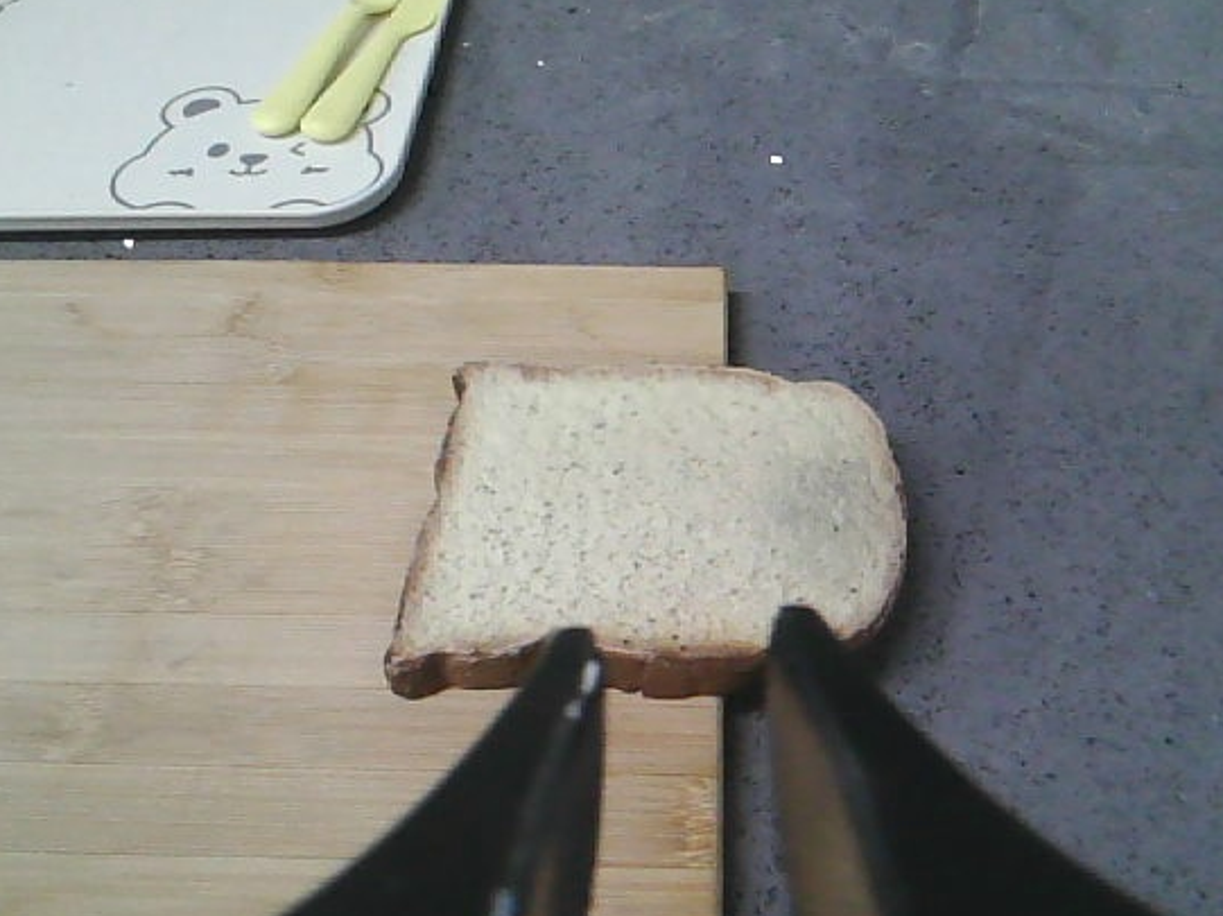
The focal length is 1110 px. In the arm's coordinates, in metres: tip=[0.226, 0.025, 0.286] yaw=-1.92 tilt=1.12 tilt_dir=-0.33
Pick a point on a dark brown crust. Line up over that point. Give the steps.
Dark brown crust: at (688, 672)
Where the gripper would land: below the picture
Gap right in the picture ≈ -0.009 m
Gap up in the picture ≈ 0.091 m
Picture right, in the arm's axes = (cos(yaw), sin(yaw)) = (cos(-1.92), sin(-1.92)) = (-0.342, -0.940)
Picture up, in the arm's axes = (-sin(yaw), cos(yaw)) = (0.940, -0.342)
Move = gap right × picture right + gap up × picture up = -0.009 × (-0.342, -0.940) + 0.091 × (0.940, -0.342) = (0.089, -0.023) m
Target = tip + move = (0.226, 0.025) + (0.089, -0.023) = (0.315, 0.002) m
Distance to move = √(0.089² + (-0.023)²) = 0.092 m
Already lined up (within 0.02 m)? 0.092 ≥ 0.02, so no
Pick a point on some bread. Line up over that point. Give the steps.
Bread: at (652, 507)
Where the gripper would land: below the picture
Gap right in the picture ≈ -0.018 m
Gap up in the picture ≈ 0.140 m
Picture right, in the arm's axes = (cos(yaw), sin(yaw)) = (cos(-1.92), sin(-1.92)) = (-0.342, -0.940)
Picture up, in the arm's axes = (-sin(yaw), cos(yaw)) = (0.940, -0.342)
Move = gap right × picture right + gap up × picture up = -0.018 × (-0.342, -0.940) + 0.140 × (0.940, -0.342) = (0.138, -0.031) m
Target = tip + move = (0.226, 0.025) + (0.138, -0.031) = (0.364, -0.006) m
Distance to move = √(0.138² + (-0.031)²) = 0.141 m
Already lined up (within 0.02 m)? 0.141 ≥ 0.02, so no
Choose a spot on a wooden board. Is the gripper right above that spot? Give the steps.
Wooden board: at (200, 439)
Where the gripper would land: below the picture
Gap right in the picture ≈ -0.166 m
Gap up in the picture ≈ 0.183 m
Picture right, in the arm's axes = (cos(yaw), sin(yaw)) = (cos(-1.92), sin(-1.92)) = (-0.342, -0.940)
Picture up, in the arm's axes = (-sin(yaw), cos(yaw)) = (0.940, -0.342)
Move = gap right × picture right + gap up × picture up = -0.166 × (-0.342, -0.940) + 0.183 × (0.940, -0.342) = (0.229, 0.093) m
Target = tip + move = (0.226, 0.025) + (0.229, 0.093) = (0.455, 0.118) m
Distance to move = √(0.229² + 0.093²) = 0.247 m
Lined up (within 0.02 m)? 0.247 ≥ 0.02, so no
